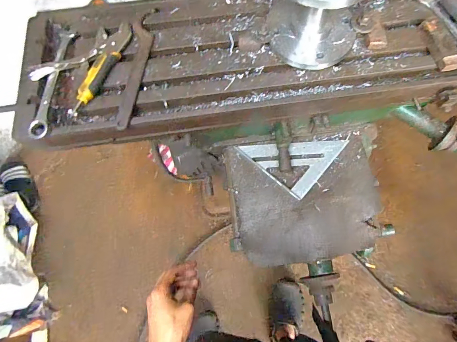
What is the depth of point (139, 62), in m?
0.562
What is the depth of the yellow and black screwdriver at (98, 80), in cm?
53.6
